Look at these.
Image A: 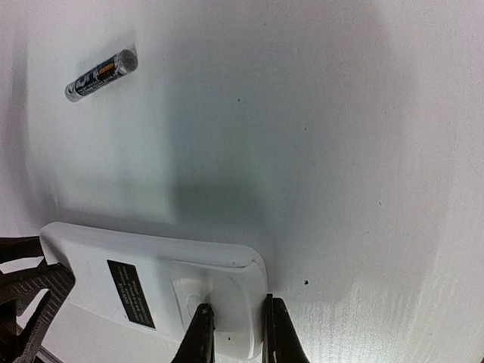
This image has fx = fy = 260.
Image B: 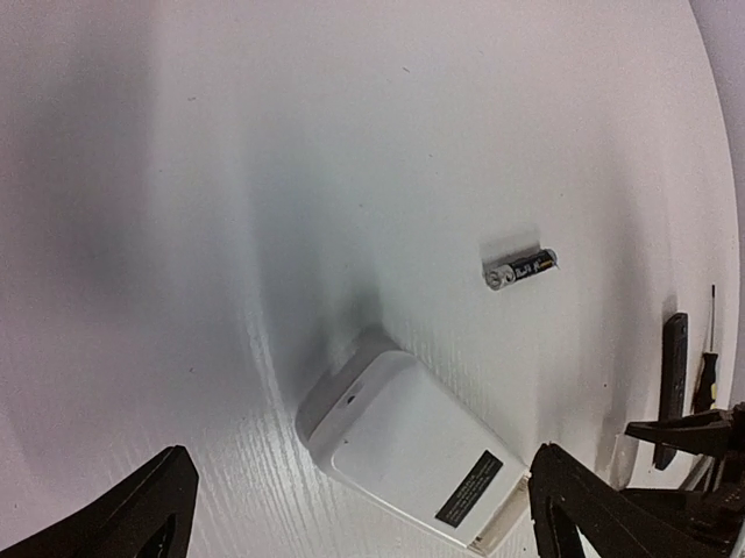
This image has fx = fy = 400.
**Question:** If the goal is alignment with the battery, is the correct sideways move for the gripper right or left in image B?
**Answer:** Right.

